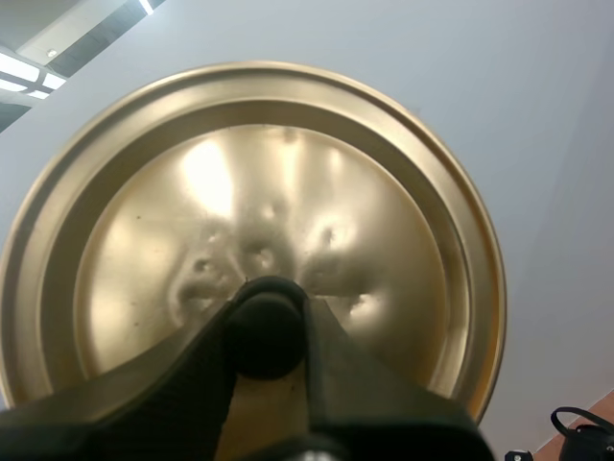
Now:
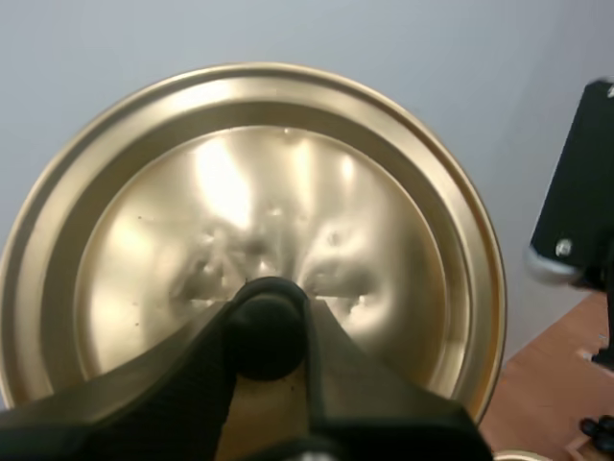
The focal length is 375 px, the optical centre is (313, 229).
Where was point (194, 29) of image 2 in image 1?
hidden
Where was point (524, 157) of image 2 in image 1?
[579, 203]
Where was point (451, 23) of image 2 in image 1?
[493, 94]
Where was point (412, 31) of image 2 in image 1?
[457, 104]
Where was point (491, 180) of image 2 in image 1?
[547, 227]
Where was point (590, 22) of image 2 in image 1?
out of view
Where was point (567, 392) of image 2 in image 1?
out of view
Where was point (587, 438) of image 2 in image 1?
out of view
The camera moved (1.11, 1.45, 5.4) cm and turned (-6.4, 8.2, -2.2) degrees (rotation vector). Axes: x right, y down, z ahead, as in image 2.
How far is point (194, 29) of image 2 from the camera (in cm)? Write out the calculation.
Match in image 1: hidden, so can't triangulate
Depth by eye: about 31.0 cm
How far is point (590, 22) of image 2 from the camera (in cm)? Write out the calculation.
Match in image 1: out of view, so can't triangulate
Depth by eye: about 43.8 cm
